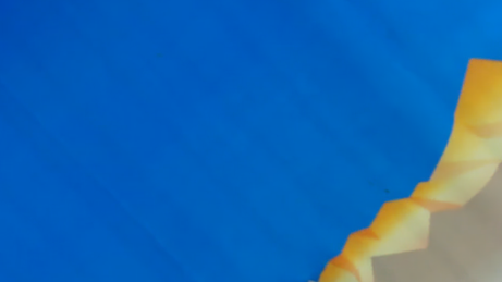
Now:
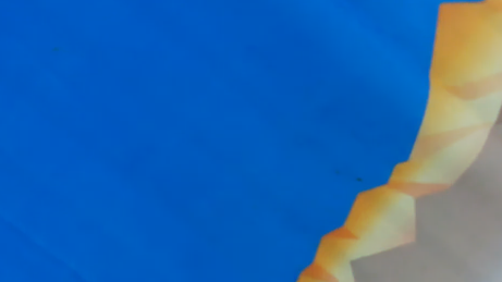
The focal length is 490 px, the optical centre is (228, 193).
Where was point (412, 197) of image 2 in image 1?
[428, 211]
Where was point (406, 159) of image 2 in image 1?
[427, 179]
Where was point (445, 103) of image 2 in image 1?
[465, 139]
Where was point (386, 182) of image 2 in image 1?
[408, 196]
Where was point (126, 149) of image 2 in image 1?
[202, 141]
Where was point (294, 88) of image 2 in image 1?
[344, 110]
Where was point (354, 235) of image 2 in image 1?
[377, 236]
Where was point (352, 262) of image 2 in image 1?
[372, 258]
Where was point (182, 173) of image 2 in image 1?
[244, 166]
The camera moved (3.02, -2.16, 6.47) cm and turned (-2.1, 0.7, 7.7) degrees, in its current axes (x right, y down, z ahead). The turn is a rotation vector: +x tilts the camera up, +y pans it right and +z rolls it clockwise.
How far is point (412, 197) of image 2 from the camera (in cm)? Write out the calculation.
Same point in image 1: (428, 211)
Lens distortion: small
With the camera's turn undone = (428, 211) rotated by (2.1, -0.7, -7.7) degrees = (421, 167)
Shift in y = 167 - 197 = -30 px
Pixels from centre = 167 - 193 = -26 px
Depth = (focal length · move down - pixels from centre · move ahead) / shift = (490 · (-2.16) - (-26) · 6.47) / (-30) = (-1058.4 - (-168.22)) / (-30) = -890.18 / (-30) = 29.7 cm
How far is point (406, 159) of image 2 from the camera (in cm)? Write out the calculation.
Same point in image 1: (427, 179)
Lens distortion: small
With the camera's turn undone = (427, 179) rotated by (2.1, -0.7, -7.7) degrees = (416, 135)
Shift in y = 135 - 159 = -24 px
Pixels from centre = 135 - 193 = -58 px
Depth = (focal length · move down - pixels from centre · move ahead) / shift = (490 · (-2.16) - (-58) · 6.47) / (-24) = (-1058.4 - (-375.26)) / (-24) = -683.14 / (-24) = 28.5 cm
